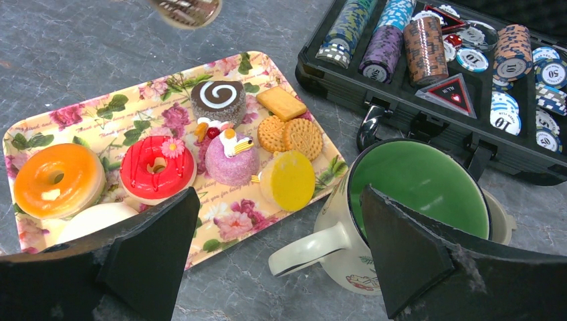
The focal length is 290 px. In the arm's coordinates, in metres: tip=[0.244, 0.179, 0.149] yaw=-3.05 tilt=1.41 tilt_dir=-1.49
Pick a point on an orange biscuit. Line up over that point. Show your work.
Orange biscuit: at (301, 133)
Spot straight below the gripper: (262, 253)
Offset right in the picture ~ 0.035 m
Offset up in the picture ~ 0.119 m
Picture right, in the arm's axes = (cos(yaw), sin(yaw)) = (cos(-3.05), sin(-3.05)) = (-0.996, -0.091)
Picture up, in the arm's axes = (-sin(yaw), cos(yaw)) = (0.091, -0.996)
Move = offset right * picture right + offset up * picture up = 0.035 * (-0.996, -0.091) + 0.119 * (0.091, -0.996) = (-0.024, -0.122) m
Target = tip + move = (0.244, 0.179) + (-0.024, -0.122) = (0.220, 0.057) m
Length of the move = sqrt((-0.024)**2 + (-0.122)**2) = 0.124 m
Lined up to begin with (within 0.02 m)? 0.124 >= 0.02, so no
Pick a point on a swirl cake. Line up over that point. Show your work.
Swirl cake: at (217, 96)
Spot straight below the gripper: (262, 253)
Offset right in the picture ~ -0.056 m
Offset up in the picture ~ 0.150 m
Picture right, in the arm's axes = (cos(yaw), sin(yaw)) = (cos(-3.05), sin(-3.05)) = (-0.996, -0.091)
Picture up, in the arm's axes = (-sin(yaw), cos(yaw)) = (0.091, -0.996)
Move = offset right * picture right + offset up * picture up = -0.056 * (-0.996, -0.091) + 0.150 * (0.091, -0.996) = (0.069, -0.144) m
Target = tip + move = (0.244, 0.179) + (0.069, -0.144) = (0.313, 0.035) m
Length of the move = sqrt(0.069**2 + (-0.144)**2) = 0.160 m
Lined up to begin with (within 0.02 m)? 0.160 >= 0.02, so no
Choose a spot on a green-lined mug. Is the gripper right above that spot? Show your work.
Green-lined mug: at (408, 170)
Spot straight below the gripper: (262, 253)
Offset right in the picture ~ 0.115 m
Offset up in the picture ~ 0.055 m
Picture right, in the arm's axes = (cos(yaw), sin(yaw)) = (cos(-3.05), sin(-3.05)) = (-0.996, -0.091)
Picture up, in the arm's axes = (-sin(yaw), cos(yaw)) = (0.091, -0.996)
Move = offset right * picture right + offset up * picture up = 0.115 * (-0.996, -0.091) + 0.055 * (0.091, -0.996) = (-0.110, -0.065) m
Target = tip + move = (0.244, 0.179) + (-0.110, -0.065) = (0.134, 0.114) m
Length of the move = sqrt((-0.110)**2 + (-0.065)**2) = 0.128 m
Lined up (within 0.02 m)? 0.128 >= 0.02, so no
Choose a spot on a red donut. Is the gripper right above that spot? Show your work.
Red donut: at (158, 173)
Spot straight below the gripper: (262, 253)
Offset right in the picture ~ -0.099 m
Offset up in the picture ~ 0.060 m
Picture right, in the arm's axes = (cos(yaw), sin(yaw)) = (cos(-3.05), sin(-3.05)) = (-0.996, -0.091)
Picture up, in the arm's axes = (-sin(yaw), cos(yaw)) = (0.091, -0.996)
Move = offset right * picture right + offset up * picture up = -0.099 * (-0.996, -0.091) + 0.060 * (0.091, -0.996) = (0.104, -0.051) m
Target = tip + move = (0.244, 0.179) + (0.104, -0.051) = (0.348, 0.128) m
Length of the move = sqrt(0.104**2 + (-0.051)**2) = 0.116 m
Lined up (within 0.02 m)? 0.116 >= 0.02, so no
